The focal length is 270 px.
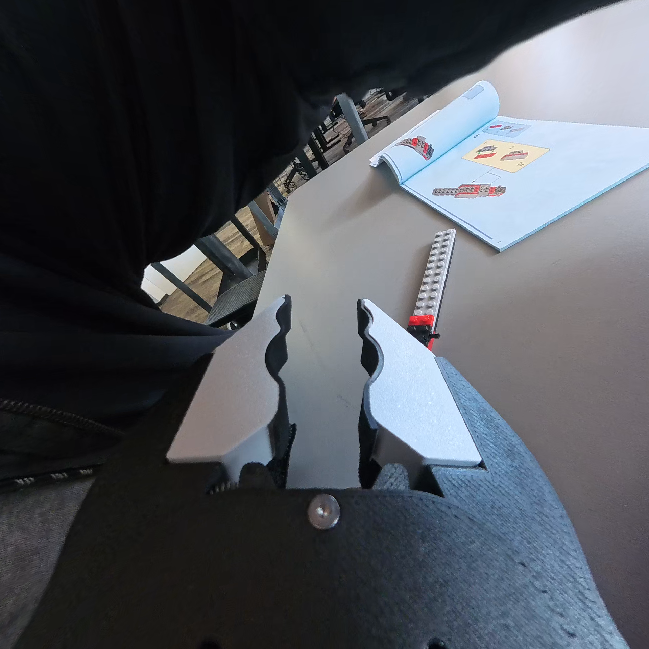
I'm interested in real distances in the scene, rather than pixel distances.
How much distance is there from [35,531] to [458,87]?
67.8cm

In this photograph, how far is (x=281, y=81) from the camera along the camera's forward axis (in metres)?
0.130

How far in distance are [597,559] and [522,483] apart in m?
0.077

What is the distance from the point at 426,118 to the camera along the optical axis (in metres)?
0.445

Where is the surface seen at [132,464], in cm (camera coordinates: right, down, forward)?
(-4.3, 3.1, 6.1)

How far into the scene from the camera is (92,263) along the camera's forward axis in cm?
16.4

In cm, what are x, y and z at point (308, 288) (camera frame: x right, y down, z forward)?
(-1.9, -4.3, 32.4)

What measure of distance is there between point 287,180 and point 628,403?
4.174 meters

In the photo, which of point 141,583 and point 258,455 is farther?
point 258,455

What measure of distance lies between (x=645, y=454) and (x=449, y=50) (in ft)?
0.548

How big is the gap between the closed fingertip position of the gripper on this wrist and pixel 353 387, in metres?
0.078

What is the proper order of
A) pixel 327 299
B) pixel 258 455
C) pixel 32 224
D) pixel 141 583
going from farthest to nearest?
pixel 327 299 > pixel 32 224 > pixel 258 455 > pixel 141 583

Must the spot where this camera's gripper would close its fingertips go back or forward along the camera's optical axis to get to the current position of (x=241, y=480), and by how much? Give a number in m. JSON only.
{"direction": "back", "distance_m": 0.095}

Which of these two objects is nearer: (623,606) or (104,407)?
(623,606)

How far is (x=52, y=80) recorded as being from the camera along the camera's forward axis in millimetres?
109

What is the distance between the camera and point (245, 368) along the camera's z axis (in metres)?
0.087

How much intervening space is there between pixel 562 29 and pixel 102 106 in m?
0.570

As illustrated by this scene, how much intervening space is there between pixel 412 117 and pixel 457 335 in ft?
1.626

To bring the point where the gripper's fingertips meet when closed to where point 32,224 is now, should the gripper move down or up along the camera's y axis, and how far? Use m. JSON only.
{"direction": "up", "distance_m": 0.036}

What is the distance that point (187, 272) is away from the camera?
13.504ft

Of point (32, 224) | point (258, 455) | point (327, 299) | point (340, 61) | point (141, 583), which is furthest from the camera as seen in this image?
point (327, 299)

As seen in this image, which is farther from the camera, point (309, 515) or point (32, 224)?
point (32, 224)

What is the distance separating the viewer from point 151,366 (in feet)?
0.598

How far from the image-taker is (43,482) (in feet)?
0.401

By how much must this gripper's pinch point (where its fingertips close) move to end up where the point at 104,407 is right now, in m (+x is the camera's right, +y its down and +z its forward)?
(-0.123, 0.061, 0.000)

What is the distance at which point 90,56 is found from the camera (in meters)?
0.110

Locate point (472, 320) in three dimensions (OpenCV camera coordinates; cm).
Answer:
(9.7, -0.3, 17.8)
